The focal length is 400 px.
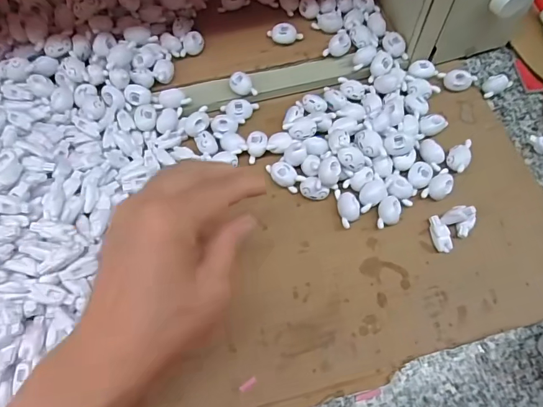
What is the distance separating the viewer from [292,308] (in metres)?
0.295

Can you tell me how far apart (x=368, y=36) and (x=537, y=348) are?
294 mm

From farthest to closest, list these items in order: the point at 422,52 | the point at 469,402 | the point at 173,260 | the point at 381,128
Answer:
the point at 422,52, the point at 381,128, the point at 469,402, the point at 173,260

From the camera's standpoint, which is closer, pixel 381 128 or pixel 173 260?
pixel 173 260

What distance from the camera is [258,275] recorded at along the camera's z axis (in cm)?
30.8

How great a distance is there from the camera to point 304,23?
0.400 metres

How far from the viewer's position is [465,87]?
0.373 meters

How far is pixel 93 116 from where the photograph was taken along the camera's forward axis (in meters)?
0.335

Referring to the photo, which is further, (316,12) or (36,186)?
(316,12)

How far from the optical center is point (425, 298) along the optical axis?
296 millimetres

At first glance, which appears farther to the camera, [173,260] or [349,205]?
[349,205]

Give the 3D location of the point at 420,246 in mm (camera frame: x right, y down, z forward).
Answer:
(118, 34, 314)

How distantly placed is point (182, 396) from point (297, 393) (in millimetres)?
78

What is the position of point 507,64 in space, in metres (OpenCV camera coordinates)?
(0.237, -0.140, 0.399)

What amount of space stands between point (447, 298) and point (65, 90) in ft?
1.179

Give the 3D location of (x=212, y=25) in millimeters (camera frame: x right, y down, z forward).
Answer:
(-60, -182, 406)

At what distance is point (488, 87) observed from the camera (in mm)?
377

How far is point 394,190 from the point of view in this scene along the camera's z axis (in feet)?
1.053

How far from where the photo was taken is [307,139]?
1.124ft

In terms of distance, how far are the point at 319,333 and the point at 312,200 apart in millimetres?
106

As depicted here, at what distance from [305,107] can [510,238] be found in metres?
0.202

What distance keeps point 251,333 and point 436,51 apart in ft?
1.009

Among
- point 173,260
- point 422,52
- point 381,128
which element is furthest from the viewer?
point 422,52
